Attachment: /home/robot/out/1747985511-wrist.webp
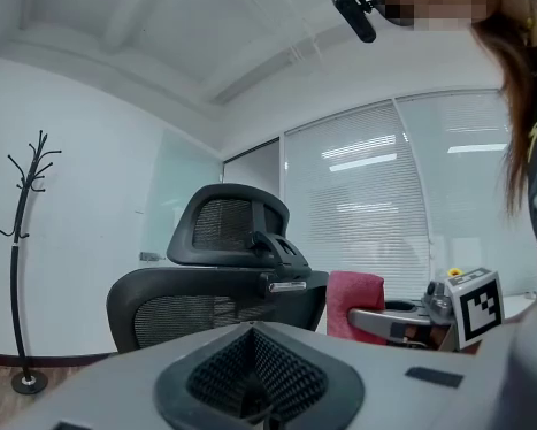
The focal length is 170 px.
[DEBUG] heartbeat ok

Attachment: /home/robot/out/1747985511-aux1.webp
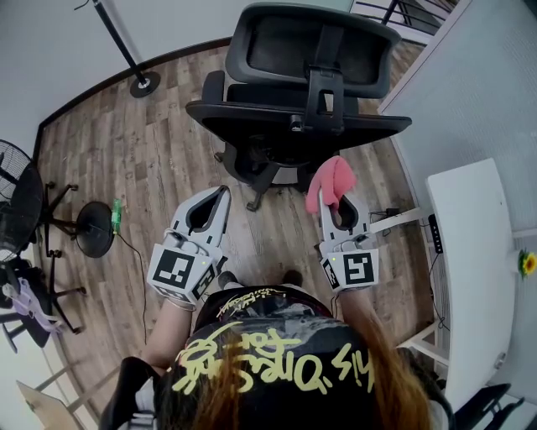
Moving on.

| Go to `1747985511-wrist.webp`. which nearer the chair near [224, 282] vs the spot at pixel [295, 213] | The chair near [224, 282] |
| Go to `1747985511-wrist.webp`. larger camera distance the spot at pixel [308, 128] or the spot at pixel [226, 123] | The spot at pixel [226, 123] |
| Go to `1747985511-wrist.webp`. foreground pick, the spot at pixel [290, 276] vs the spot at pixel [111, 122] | The spot at pixel [290, 276] |
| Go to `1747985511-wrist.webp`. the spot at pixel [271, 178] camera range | 1.78 m |
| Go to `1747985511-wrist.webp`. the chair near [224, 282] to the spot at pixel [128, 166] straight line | 1.69 m |
